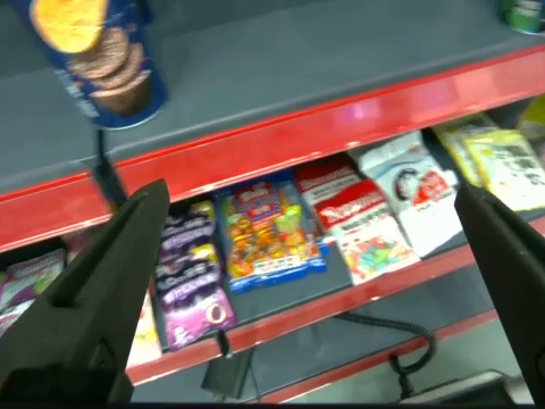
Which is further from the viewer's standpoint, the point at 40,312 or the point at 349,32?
the point at 349,32

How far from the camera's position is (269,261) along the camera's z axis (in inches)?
24.66

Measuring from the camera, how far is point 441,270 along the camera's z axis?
66.3 centimetres

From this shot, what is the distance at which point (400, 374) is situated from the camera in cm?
90.2

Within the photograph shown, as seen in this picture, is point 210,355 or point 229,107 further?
point 210,355

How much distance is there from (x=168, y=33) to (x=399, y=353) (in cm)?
92.3

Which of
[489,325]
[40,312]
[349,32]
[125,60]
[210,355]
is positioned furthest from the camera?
[489,325]

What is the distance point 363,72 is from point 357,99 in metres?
0.027

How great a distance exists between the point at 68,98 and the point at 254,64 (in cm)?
15.4

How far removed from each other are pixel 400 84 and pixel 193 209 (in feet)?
1.641

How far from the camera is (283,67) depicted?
308 millimetres

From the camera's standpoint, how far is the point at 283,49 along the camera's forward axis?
32.4 cm

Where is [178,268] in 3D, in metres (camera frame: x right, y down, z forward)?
(-0.163, 0.112, 0.651)

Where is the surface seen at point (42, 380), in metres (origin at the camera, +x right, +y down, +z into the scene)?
(-0.039, 0.030, 0.064)

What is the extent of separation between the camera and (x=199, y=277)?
25.02 inches

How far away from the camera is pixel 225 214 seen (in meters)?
0.684

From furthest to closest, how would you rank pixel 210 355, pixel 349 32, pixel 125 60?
pixel 210 355, pixel 349 32, pixel 125 60

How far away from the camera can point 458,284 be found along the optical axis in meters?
1.006

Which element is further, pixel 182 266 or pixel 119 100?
pixel 182 266

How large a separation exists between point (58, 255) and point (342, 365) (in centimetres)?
69.7

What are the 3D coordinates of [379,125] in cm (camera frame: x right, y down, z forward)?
(8.8, -6.5, 30.2)

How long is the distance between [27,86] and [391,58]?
30.6 centimetres

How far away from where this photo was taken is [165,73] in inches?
12.47
